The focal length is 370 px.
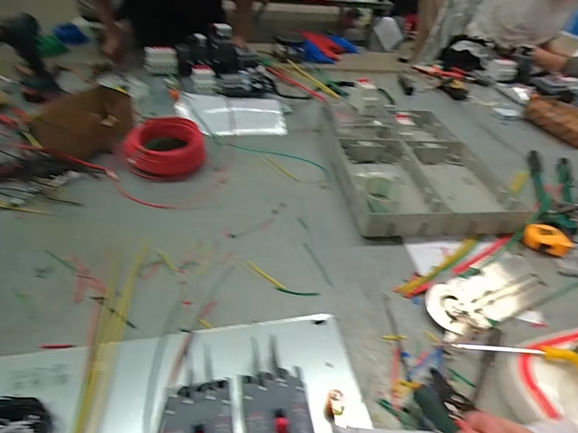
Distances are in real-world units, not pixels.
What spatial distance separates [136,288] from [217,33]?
3.338 feet

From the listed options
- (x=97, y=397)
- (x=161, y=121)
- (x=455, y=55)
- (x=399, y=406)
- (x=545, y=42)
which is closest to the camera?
(x=97, y=397)

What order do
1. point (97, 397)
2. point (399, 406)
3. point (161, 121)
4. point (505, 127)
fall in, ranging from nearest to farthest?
point (97, 397) → point (399, 406) → point (161, 121) → point (505, 127)

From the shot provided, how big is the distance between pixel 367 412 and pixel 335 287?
0.215 m

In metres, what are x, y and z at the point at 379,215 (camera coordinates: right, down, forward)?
(0.171, -0.001, 0.698)

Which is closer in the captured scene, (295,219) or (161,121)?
(295,219)

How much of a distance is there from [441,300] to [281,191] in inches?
15.80

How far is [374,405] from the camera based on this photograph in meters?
0.485

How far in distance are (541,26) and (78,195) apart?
184.3 cm

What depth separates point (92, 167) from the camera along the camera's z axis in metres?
0.843

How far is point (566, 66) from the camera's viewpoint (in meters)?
1.556

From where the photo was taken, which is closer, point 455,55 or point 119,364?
point 119,364

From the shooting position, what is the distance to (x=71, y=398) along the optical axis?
0.447m

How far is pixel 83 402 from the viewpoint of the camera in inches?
16.82

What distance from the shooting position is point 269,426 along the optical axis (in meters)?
0.387

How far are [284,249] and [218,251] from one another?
0.122 meters

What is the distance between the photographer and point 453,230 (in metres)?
0.738

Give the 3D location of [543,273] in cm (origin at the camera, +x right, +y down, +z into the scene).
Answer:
(49.0, 11.0, 71.2)

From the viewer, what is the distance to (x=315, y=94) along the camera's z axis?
126.7cm

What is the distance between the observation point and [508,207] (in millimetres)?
796

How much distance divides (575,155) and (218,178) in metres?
1.060

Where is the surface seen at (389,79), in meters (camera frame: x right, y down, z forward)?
(0.386, -0.527, 1.421)
